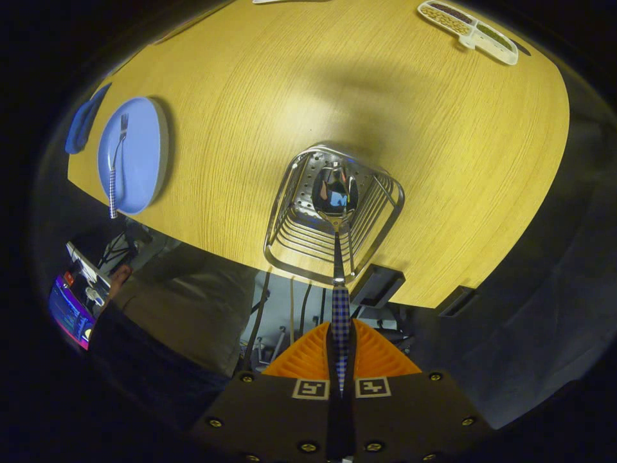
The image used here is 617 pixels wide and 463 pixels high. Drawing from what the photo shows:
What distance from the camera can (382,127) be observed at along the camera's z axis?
7.28 inches

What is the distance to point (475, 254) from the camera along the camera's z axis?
24.9 cm

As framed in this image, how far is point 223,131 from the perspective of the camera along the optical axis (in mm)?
205

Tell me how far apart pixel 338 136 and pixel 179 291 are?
0.439 m

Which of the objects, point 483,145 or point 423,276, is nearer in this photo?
point 483,145

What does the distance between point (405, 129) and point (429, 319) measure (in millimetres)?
991

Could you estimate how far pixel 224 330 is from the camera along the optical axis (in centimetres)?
36.9

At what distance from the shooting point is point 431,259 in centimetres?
26.2

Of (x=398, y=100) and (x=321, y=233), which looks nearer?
(x=398, y=100)

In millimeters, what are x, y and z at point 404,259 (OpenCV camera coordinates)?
(132, 44, 267)

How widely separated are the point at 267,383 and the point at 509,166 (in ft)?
1.133

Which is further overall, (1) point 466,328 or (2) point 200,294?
(1) point 466,328

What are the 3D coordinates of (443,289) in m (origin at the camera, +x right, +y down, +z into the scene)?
(0.226, 0.114, 0.293)

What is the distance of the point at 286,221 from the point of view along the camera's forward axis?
0.250m

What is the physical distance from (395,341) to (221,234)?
3.419 feet

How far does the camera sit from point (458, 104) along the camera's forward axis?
14.8cm

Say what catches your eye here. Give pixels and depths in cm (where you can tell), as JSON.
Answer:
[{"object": "fork", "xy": [112, 184]}, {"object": "wire cutlery holder", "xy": [304, 207]}, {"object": "table", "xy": [377, 96], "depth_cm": 16.6}, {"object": "plate", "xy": [142, 161]}]

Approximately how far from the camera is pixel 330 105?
0.591ft
